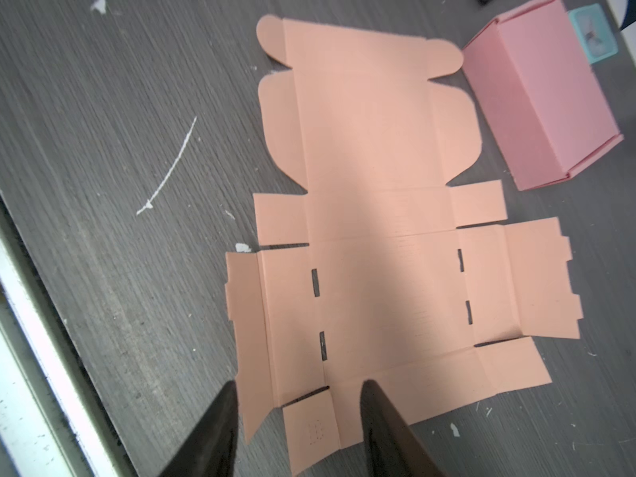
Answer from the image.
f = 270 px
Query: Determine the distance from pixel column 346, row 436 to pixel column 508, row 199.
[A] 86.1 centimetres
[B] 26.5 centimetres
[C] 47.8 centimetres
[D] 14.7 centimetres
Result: B
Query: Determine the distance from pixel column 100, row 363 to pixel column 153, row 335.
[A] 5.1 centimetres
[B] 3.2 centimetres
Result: B
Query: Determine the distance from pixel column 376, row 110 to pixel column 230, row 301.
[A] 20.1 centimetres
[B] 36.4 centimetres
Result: A
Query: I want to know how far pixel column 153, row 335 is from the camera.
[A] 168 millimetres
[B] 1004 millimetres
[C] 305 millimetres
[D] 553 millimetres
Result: A
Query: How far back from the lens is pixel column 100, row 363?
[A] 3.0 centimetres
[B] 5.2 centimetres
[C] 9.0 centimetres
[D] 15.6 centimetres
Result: D
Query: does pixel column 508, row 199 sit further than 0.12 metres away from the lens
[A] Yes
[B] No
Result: A
